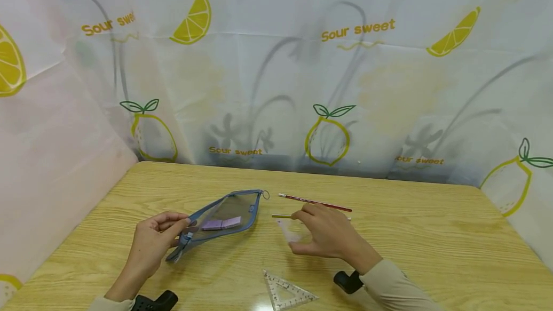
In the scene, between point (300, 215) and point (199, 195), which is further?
point (199, 195)

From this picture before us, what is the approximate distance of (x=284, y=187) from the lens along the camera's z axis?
66.6cm

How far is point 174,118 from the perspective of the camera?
2.154ft

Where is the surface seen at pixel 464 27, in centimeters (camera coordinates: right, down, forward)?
(40.4, -30.6, 51.5)

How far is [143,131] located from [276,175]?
0.418 meters

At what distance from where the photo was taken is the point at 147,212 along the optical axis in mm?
596

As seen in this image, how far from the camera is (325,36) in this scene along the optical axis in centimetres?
55.7

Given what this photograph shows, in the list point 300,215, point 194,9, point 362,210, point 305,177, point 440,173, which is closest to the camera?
point 300,215

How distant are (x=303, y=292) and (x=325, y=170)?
0.452 metres

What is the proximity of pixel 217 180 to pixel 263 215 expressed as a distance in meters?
0.177

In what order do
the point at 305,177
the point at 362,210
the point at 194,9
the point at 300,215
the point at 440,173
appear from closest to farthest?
the point at 300,215 < the point at 194,9 < the point at 362,210 < the point at 305,177 < the point at 440,173

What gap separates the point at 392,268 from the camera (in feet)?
1.228

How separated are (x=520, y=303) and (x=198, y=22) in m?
0.865

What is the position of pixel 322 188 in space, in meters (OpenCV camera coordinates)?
(0.123, 0.098, 0.669)

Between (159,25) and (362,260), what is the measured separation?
620 mm

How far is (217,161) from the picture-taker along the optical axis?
83.1 centimetres

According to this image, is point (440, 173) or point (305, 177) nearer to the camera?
point (305, 177)

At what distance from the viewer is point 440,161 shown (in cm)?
76.5

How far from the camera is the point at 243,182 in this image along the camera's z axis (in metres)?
0.682

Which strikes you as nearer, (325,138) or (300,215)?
(300,215)

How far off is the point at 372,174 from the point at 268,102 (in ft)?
1.432

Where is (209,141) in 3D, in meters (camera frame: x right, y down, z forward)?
(-0.203, -0.047, 0.772)

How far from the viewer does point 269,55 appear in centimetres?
59.3
